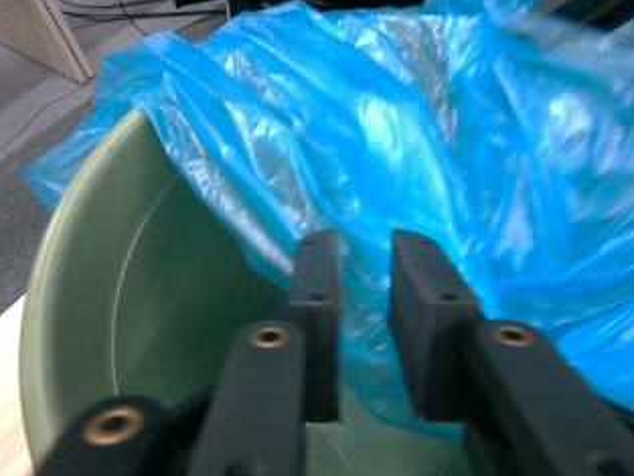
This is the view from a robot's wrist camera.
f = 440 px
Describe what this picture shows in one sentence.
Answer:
A dark two-fingered gripper is positioned over a round green bin with a crumpled, translucent blue plastic bag draped over its rim and into it.
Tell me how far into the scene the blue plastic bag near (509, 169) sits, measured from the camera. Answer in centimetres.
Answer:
around 15.5 centimeters
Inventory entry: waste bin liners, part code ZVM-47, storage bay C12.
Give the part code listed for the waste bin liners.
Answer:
The part code is ZVM-47.
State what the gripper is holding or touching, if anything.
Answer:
The gripper's fingers are open and don't appear to be gripping anything, though it isn't clear whether they touch the blue plastic just beyond them.
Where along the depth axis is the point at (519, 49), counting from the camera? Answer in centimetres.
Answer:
around 15.8 centimeters
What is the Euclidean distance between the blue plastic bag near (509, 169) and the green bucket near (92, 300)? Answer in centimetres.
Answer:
around 14.7 centimeters
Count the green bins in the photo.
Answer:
There is one green bin.
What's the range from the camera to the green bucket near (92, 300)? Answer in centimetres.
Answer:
around 14.1 centimeters
